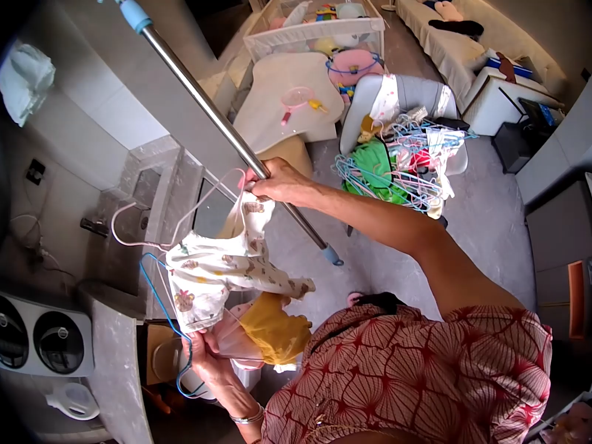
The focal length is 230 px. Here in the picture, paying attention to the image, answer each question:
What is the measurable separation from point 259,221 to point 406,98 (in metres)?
0.838

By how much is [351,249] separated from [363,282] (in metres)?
0.214

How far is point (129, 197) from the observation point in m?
0.846

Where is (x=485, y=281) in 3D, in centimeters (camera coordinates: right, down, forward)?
(20.6, 6.6, 17.9)

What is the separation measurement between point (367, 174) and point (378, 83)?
40.8 centimetres

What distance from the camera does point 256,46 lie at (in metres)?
1.523

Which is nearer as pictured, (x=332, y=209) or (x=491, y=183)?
(x=332, y=209)

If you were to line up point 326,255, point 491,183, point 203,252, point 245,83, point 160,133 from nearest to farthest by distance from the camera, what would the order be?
point 203,252 → point 326,255 → point 160,133 → point 491,183 → point 245,83

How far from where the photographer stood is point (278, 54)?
5.142ft

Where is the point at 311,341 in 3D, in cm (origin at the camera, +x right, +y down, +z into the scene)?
(2.8, 24.7, 42.6)

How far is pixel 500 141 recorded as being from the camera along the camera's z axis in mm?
1077

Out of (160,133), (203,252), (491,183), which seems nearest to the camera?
(203,252)

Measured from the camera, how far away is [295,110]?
1259mm

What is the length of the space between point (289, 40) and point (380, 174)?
153.3cm

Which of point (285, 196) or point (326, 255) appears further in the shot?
point (326, 255)

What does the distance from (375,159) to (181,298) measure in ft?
2.518

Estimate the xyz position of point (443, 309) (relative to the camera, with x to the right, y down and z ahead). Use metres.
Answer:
(0.152, 0.092, 0.189)

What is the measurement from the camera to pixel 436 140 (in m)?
0.727

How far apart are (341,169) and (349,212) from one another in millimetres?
557

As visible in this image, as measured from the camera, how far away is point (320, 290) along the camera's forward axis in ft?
4.394

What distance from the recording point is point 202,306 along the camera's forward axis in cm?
31.0

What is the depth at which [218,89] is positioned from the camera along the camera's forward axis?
4.334 feet

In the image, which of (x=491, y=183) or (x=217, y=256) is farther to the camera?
(x=491, y=183)
